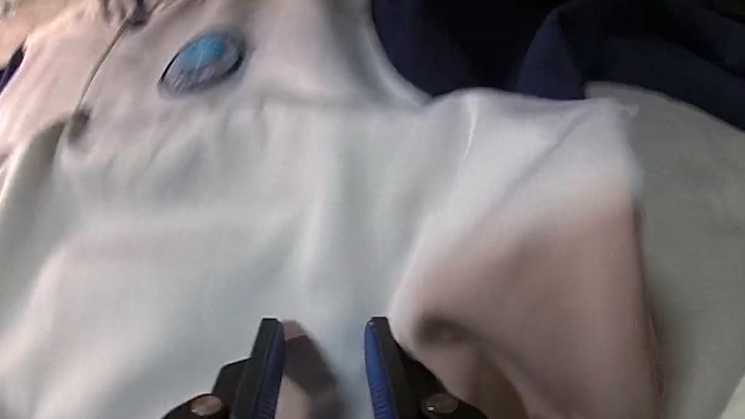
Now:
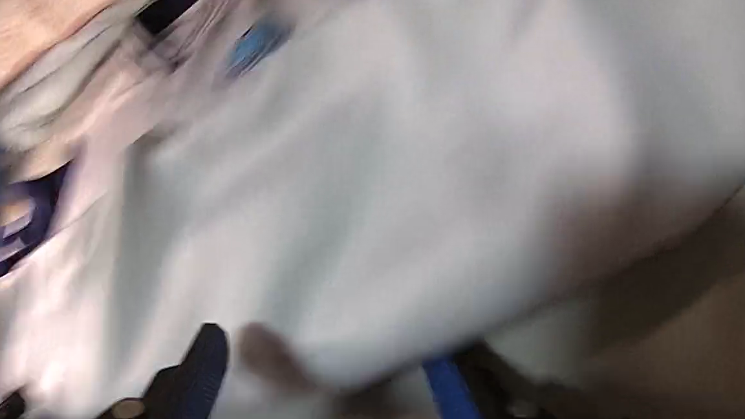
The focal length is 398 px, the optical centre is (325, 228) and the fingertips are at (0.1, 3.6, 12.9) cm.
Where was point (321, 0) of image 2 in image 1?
[290, 46]
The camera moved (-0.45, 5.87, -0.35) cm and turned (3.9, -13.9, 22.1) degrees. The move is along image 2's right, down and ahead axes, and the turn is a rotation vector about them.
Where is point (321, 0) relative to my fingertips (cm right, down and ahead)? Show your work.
In image 1: (290, 46)
Lens distortion: too large to triangulate
Depth by eye ≈ 22.8 cm
Right of the camera ≈ -0.2 cm
Down from the camera ≈ -14.8 cm
From the fingertips = (right, down, depth) − fingertips = (-0.2, -14.8, 22.8) − (0.1, 3.6, 12.9) = (-0.3, -18.4, 9.9) cm
Between the fingers? no
